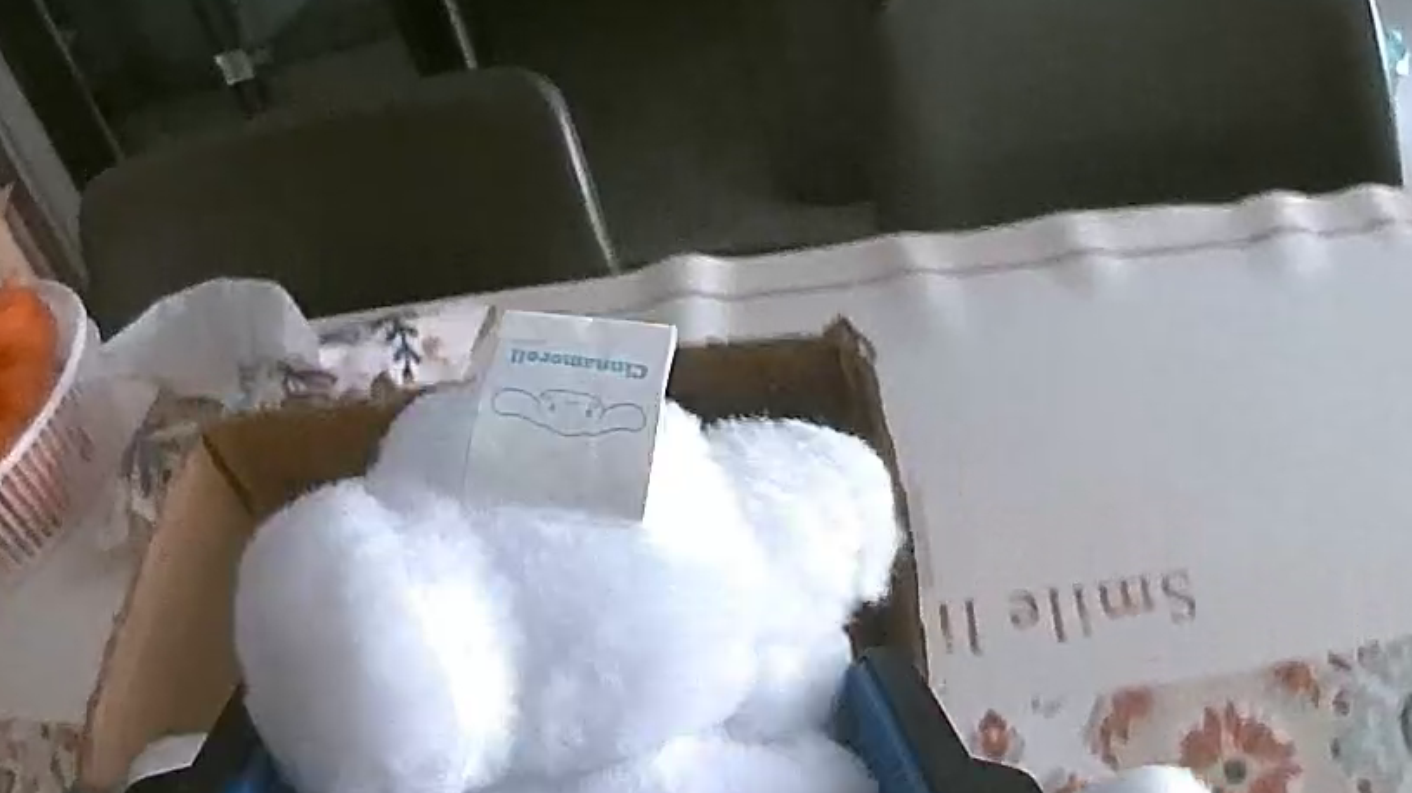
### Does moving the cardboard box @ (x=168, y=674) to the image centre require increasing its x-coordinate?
Yes.

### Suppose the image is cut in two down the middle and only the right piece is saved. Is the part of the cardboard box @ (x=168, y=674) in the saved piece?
No.

